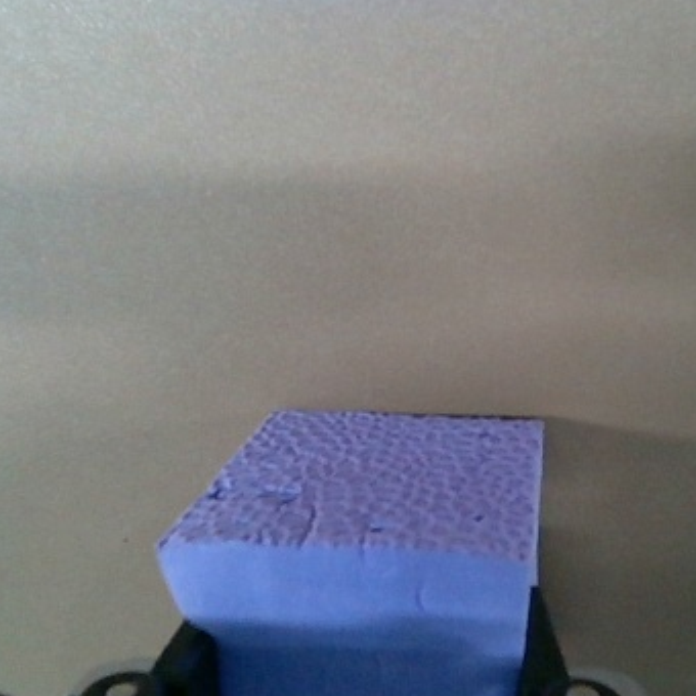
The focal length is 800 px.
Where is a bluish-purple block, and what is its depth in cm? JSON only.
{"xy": [357, 555], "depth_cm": 12.4}
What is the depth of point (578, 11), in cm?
14.5
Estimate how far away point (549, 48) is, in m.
0.147
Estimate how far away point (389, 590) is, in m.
0.124
